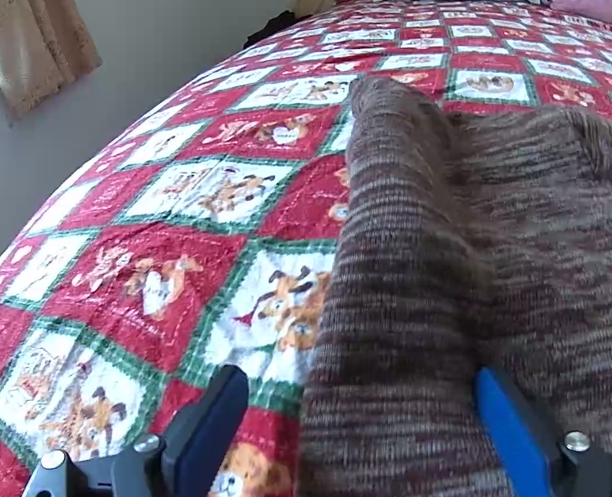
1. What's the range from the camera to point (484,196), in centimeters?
15.2 centimeters, roughly.
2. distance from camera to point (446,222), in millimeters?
That's 118 millimeters.
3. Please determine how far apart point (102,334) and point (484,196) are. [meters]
Looks like 0.215 meters.
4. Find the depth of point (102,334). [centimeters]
17.8 centimeters or so.
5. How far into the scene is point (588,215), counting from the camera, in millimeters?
Point (588,215) sits about 122 millimeters away.
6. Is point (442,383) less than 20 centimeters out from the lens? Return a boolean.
True
